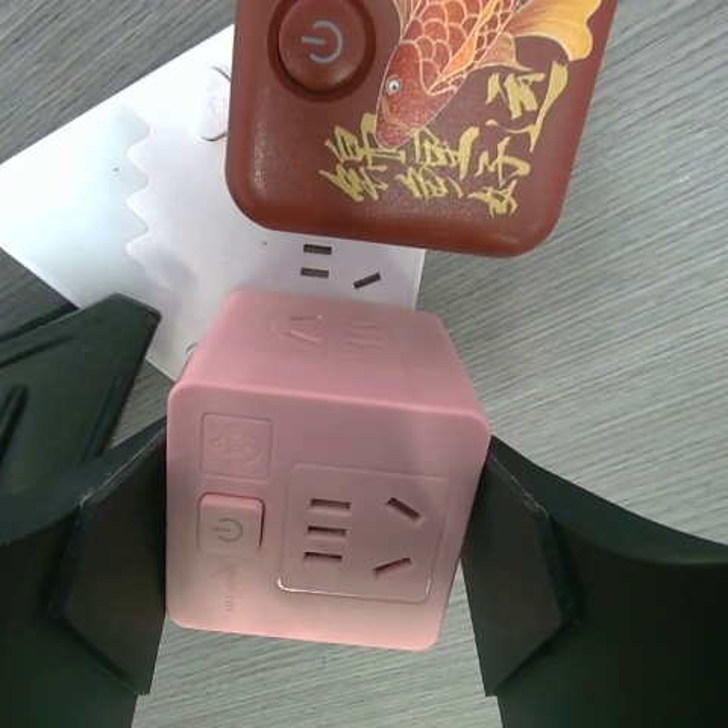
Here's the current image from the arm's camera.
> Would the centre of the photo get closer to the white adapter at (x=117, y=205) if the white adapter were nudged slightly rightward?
yes
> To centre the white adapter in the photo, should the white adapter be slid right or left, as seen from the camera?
right
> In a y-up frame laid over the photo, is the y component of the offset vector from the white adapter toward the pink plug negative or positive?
negative
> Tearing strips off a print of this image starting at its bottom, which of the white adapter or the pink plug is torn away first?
the pink plug
